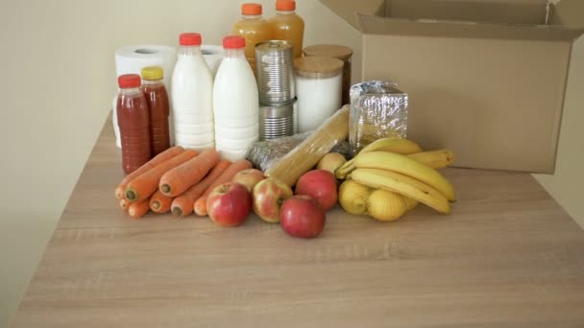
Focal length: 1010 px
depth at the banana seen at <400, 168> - 181 centimetres.
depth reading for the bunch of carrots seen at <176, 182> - 182 centimetres.
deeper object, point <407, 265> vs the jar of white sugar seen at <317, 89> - The jar of white sugar seen at <317, 89>.
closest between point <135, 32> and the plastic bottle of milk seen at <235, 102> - The plastic bottle of milk seen at <235, 102>.
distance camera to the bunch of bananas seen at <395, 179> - 180 centimetres.
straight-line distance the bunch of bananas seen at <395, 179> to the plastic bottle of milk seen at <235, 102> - 35 centimetres.
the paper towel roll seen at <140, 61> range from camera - 197 centimetres.
